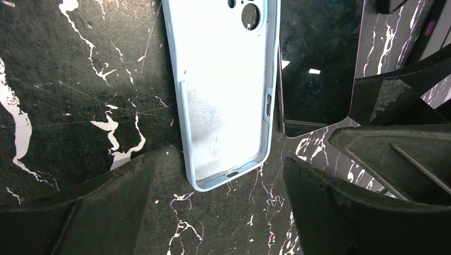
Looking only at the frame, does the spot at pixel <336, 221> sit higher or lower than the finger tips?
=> Lower.
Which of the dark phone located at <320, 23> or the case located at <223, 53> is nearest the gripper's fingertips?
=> The case.
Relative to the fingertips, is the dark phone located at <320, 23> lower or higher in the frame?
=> Higher.
